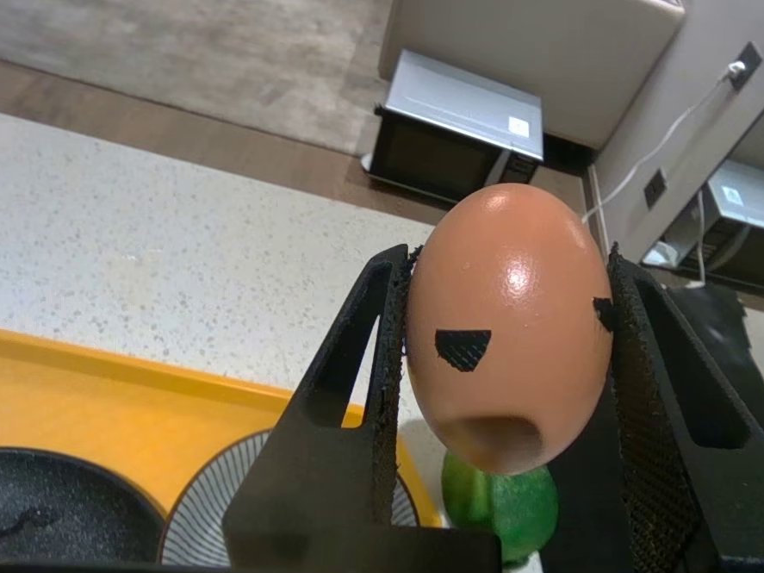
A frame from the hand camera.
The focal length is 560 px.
- Could you tell me the width of the egg @ (508,326) in cm? Roughly is fine. Tell me briefly.
- I'd say 4 centimeters.
- Please estimate the real-world length of the egg @ (508,326), taking its longest visible dimension. Report lengths in cm. Roughly is fine. Tell me briefly.
- It comes to about 6 centimeters.
- Report the depth value at the egg @ (508,326). Report lengths in cm. Roughly is fine. Tell me briefly.
- About 9 centimeters.
